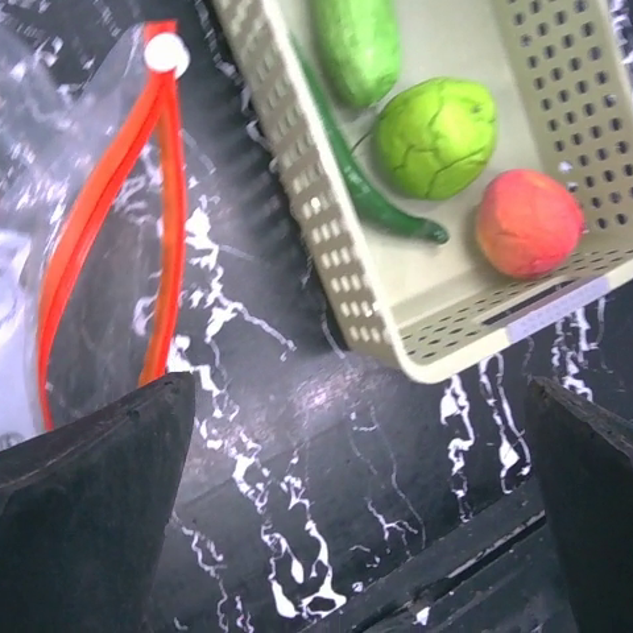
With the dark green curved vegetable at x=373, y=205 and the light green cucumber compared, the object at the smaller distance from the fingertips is the dark green curved vegetable.
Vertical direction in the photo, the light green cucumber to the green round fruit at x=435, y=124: down.
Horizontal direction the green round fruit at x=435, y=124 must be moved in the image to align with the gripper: left.
